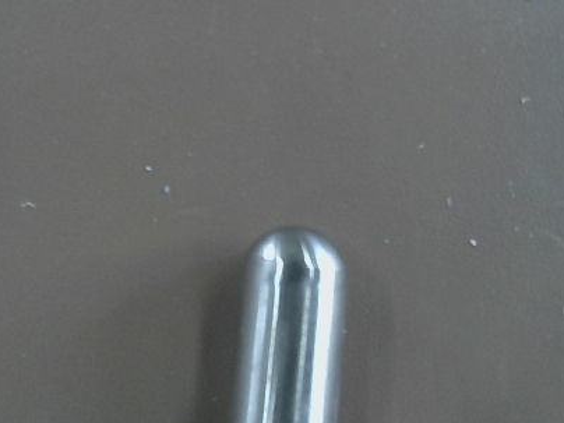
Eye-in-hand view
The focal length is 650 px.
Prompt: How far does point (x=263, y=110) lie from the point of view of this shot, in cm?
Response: 16.3 cm.

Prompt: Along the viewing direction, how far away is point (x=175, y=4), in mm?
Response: 162 mm.

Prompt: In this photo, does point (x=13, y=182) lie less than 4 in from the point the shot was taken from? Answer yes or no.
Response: No.

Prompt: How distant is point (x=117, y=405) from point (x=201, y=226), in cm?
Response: 4.9 cm.

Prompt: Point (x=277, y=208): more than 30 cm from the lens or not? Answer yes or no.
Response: No.

